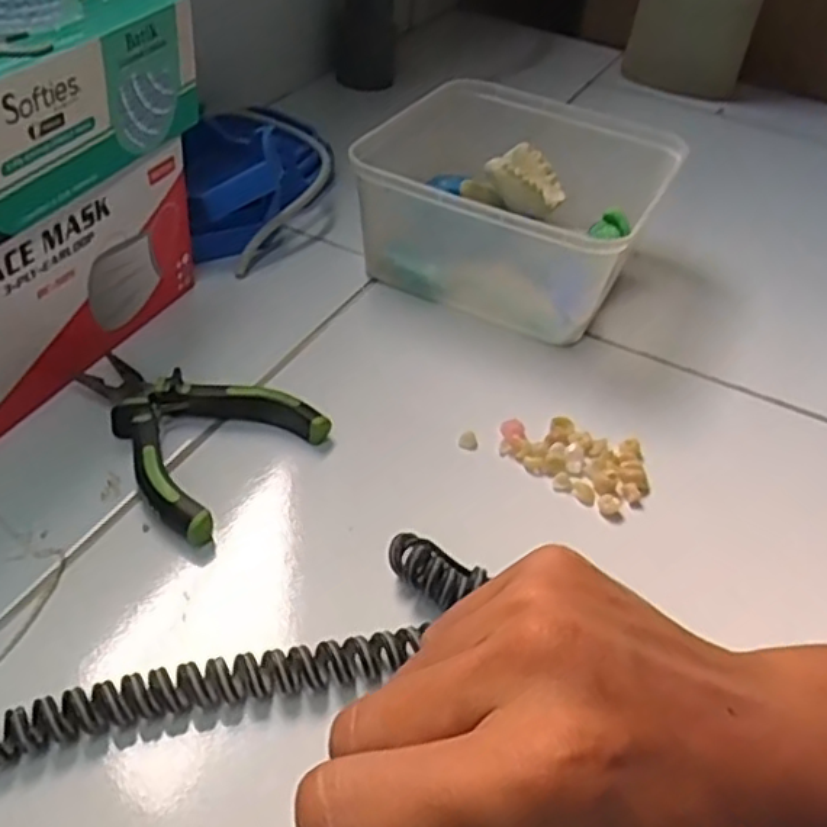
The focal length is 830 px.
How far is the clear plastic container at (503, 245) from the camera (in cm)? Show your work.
Edge pixels: (350, 145), (634, 246)
Actual size parallel to the image plane ~ 18.1 cm
Size in the image = sqrt((634 - 350)**2 + (246 - 145)**2) = 301 px
Depth = focal length * actual size / size in the image = 830 * 18.1 / 301 = 49.9 cm
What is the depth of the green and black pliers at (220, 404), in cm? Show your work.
Edge pixels: (77, 378), (212, 536)
Actual size parallel to the image plane ~ 9.2 cm
Size in the image = sqrt((212 - 77)**2 + (536 - 378)**2) = 208 px
Depth = focal length * actual size / size in the image = 830 * 9.2 / 208 = 36.7 cm
